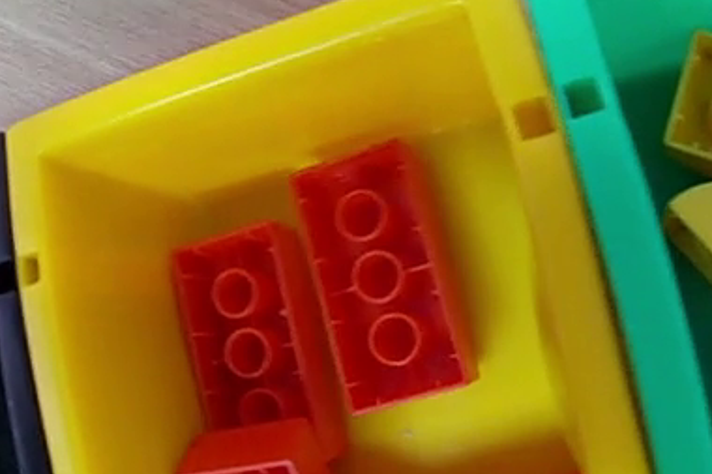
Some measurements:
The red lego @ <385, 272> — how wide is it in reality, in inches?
Roughly 1.3 in.
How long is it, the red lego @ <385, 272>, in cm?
Roughly 6.2 cm.
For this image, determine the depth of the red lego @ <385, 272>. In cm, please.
Roughly 19.9 cm.
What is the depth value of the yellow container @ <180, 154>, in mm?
Roughly 186 mm.
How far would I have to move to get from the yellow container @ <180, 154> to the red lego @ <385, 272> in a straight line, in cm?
Roughly 5.9 cm.
